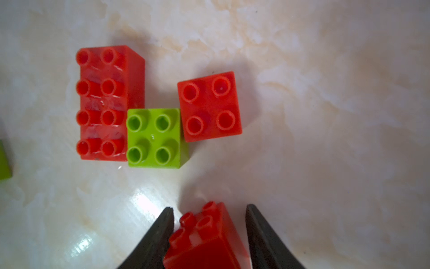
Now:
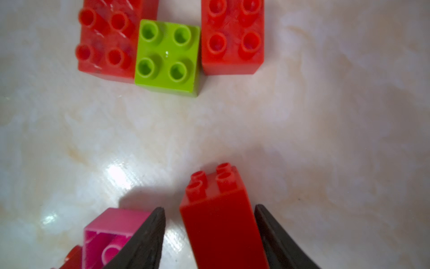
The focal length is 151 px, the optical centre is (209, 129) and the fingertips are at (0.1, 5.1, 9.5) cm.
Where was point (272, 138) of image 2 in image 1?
[266, 192]
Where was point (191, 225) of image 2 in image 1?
out of view
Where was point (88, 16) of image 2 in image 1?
[84, 116]
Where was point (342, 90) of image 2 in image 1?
[332, 136]
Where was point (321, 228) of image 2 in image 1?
out of view
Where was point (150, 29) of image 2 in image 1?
[135, 120]
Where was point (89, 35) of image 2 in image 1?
[87, 131]
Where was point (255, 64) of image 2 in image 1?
[234, 135]
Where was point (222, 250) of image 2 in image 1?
out of view
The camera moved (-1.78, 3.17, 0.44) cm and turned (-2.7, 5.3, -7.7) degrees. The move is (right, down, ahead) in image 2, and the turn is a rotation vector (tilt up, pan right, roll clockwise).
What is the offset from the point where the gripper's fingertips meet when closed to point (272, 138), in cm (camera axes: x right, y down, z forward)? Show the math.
Same point in image 1: (266, 192)
Lens distortion: small
Corrected for the turn = (266, 192) rotated by (2.7, -5.3, 7.7) degrees = (242, 188)
Disparity in y = 188 − 138 = 50 px
Pixels from centre = 188 − 129 = 59 px
Depth = (focal length × move down − pixels from centre × move ahead) ÷ disparity = (151 × 3.17 − 59 × 0.44) ÷ 50 = (478.67 − 25.96) ÷ 50 = 452.71 ÷ 50 = 9.1 cm
Right of the camera = (x − centre x) × depth ÷ focal length = (272 − 209) × 9.1 ÷ 151 = 3.8 cm
Down from the camera = (y − centre y) × depth ÷ focal length = (138 − 129) × 9.1 ÷ 151 = 0.5 cm
From the fingertips = (right, down, depth) − fingertips = (3.8, 0.5, 9.1) − (0.1, 5.1, 9.5) = (3.7, -4.6, -0.4) cm
Between the fingers? no
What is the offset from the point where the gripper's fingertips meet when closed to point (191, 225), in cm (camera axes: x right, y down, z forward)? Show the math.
Same point in image 1: out of view, so can't triangulate
Depth by eye ≈ 7.6 cm
Right of the camera ≈ -0.9 cm
Down from the camera ≈ 4.5 cm
From the fingertips = (right, down, depth) − fingertips = (-0.9, 4.5, 7.6) − (0.1, 5.1, 9.5) = (-1.0, -0.6, -1.9) cm
Between the fingers? maybe
